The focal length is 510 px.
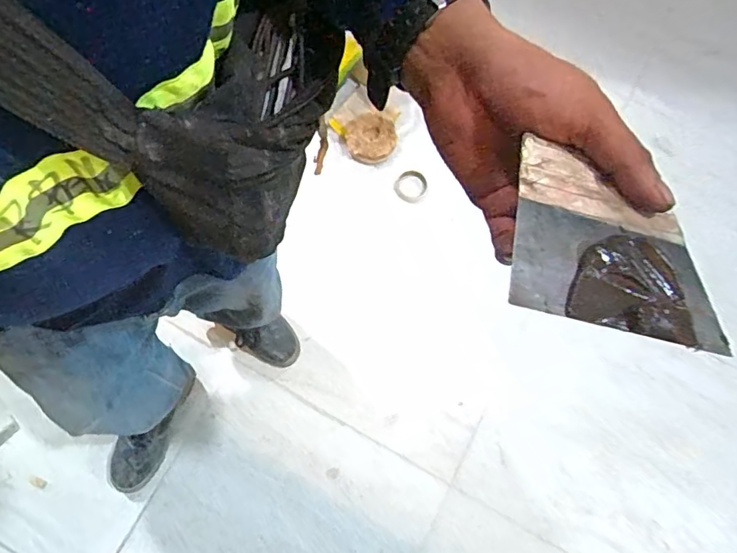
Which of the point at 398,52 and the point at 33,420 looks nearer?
the point at 398,52

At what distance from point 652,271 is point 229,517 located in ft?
3.898

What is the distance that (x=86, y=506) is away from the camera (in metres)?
1.173

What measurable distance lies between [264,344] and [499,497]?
66.6 cm

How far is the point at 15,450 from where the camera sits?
3.884ft

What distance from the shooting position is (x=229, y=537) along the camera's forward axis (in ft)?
3.864

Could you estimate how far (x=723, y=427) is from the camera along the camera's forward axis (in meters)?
1.385

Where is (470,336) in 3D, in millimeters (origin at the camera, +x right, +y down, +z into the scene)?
(254, 150, 1318)

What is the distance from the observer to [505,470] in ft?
4.164

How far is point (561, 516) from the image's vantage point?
124.9cm

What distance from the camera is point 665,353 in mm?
1378

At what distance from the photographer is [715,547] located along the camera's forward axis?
125.6 cm

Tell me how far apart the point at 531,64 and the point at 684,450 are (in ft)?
4.662

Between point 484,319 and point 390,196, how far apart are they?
1.392 feet

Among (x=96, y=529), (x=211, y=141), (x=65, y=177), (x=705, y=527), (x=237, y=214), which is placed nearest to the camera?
(x=65, y=177)

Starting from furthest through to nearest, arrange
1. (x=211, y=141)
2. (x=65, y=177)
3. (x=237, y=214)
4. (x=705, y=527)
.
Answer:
(x=705, y=527)
(x=237, y=214)
(x=211, y=141)
(x=65, y=177)

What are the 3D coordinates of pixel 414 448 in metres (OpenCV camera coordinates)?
(0.109, 0.415, 1.260)

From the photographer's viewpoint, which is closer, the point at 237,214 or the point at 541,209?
the point at 541,209

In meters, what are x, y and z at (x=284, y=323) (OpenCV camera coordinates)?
(-0.208, 0.115, 1.252)

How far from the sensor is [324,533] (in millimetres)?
1202

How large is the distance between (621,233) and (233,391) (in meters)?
1.150

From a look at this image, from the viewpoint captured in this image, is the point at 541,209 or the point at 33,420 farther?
the point at 33,420

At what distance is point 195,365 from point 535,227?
45.85 inches
